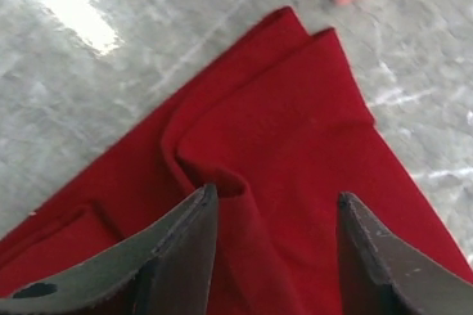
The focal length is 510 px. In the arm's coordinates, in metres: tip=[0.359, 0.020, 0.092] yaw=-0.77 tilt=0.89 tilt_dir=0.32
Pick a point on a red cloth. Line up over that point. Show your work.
Red cloth: pixel (274, 126)
Spot straight below the gripper: (197, 164)
Error right in the picture ≈ 0.035 m
Error up in the picture ≈ 0.014 m
Picture right, in the arm's axes = (cos(yaw), sin(yaw)) = (cos(-0.77), sin(-0.77)) = (0.718, -0.696)
Picture up, in the arm's axes = (-sin(yaw), cos(yaw)) = (0.696, 0.718)
Move = error right × picture right + error up × picture up = 0.035 × (0.718, -0.696) + 0.014 × (0.696, 0.718) = (0.035, -0.014) m
Goal = tip + move = (0.359, 0.020) + (0.035, -0.014) = (0.394, 0.006) m
Length of the move = √(0.035² + (-0.014)²) = 0.038 m
Lined up to begin with (within 0.02 m)? 0.038 ≥ 0.02, so no
